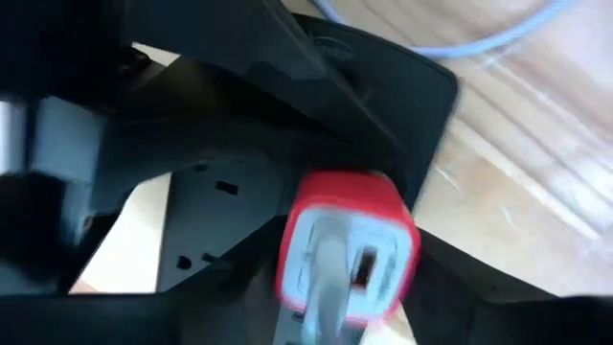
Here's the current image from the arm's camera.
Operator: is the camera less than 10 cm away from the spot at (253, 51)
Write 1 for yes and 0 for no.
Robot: 1
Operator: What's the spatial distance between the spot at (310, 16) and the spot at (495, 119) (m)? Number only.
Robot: 0.071
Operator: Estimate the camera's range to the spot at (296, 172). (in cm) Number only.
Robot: 10.4
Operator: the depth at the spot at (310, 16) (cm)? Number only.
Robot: 9.7
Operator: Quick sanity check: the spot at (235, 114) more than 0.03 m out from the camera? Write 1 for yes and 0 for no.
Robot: 1
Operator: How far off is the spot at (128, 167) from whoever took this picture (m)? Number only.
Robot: 0.071
